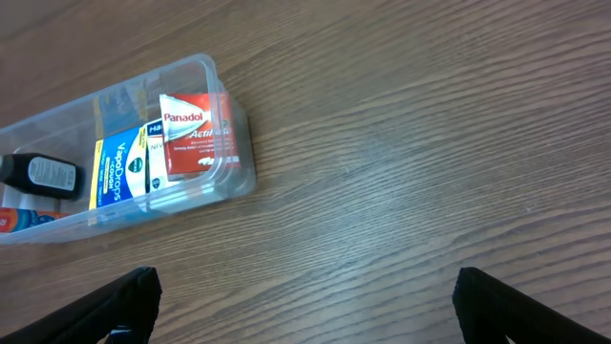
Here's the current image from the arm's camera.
distance camera the dark bottle Answer: approximately 0.379 m
The dark bottle sideways from the fingers: how far? Answer: left by 0.325 m
